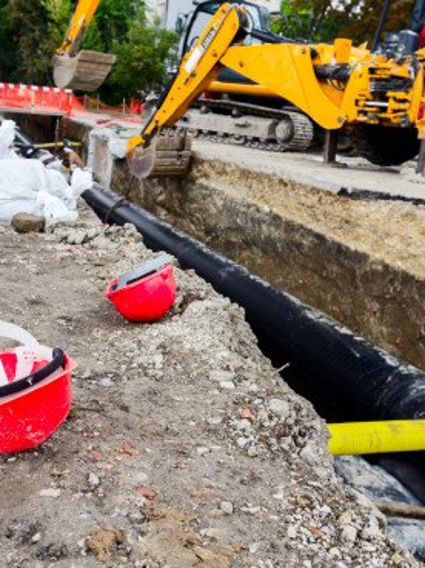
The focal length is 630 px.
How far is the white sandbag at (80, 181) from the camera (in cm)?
646.9
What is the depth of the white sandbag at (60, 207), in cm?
562.9
